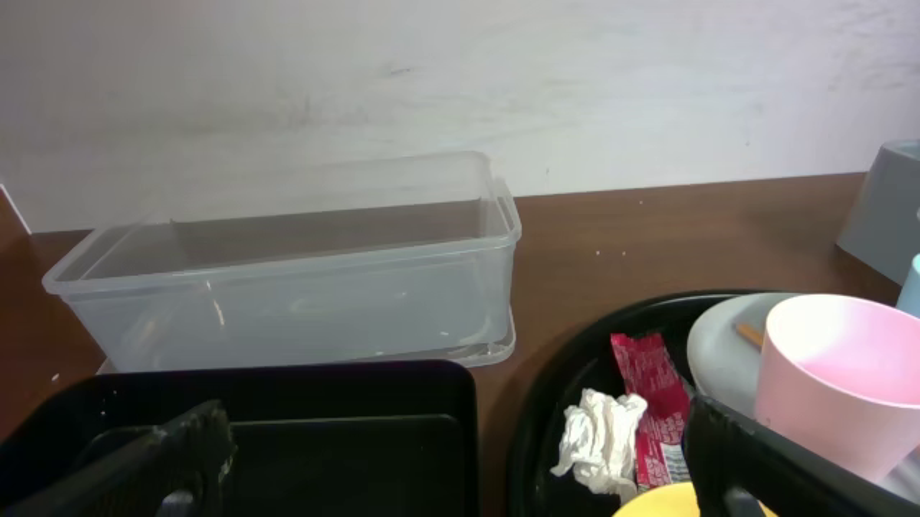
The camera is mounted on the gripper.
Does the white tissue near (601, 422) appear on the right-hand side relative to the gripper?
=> yes
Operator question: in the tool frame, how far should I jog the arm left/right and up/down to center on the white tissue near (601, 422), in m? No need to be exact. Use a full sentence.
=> The sideways and vertical offset from the gripper's axis to the white tissue near (601, 422) is 0.08 m to the right and 0.14 m down.
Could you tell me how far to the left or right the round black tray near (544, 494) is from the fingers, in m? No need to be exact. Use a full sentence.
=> The left/right gap between the gripper fingers and the round black tray near (544, 494) measures 0.05 m to the right.
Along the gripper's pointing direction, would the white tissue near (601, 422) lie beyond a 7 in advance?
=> no
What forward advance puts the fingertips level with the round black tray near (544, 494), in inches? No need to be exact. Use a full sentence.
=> Ignoring sideways offset, the round black tray near (544, 494) is ahead of the fingertips along the gripper's pointing direction by 4 in.
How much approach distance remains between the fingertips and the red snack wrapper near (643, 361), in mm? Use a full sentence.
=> Moving straight along its axis, the tool tip reaches the level of the red snack wrapper near (643, 361) after 194 mm.
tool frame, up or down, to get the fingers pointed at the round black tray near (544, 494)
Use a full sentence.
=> For pointing at the round black tray near (544, 494), the required vertical shift in the gripper's own frame is down.
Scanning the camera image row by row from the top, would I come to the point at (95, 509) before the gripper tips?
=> No.
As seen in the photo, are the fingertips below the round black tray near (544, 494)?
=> No.
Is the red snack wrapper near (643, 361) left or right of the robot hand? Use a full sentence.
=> To bring the tool in line with the red snack wrapper near (643, 361), nudge it right.
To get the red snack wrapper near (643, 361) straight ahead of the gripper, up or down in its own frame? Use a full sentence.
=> In the tool frame, pointing straight at the red snack wrapper near (643, 361) requires the gripper to move down.
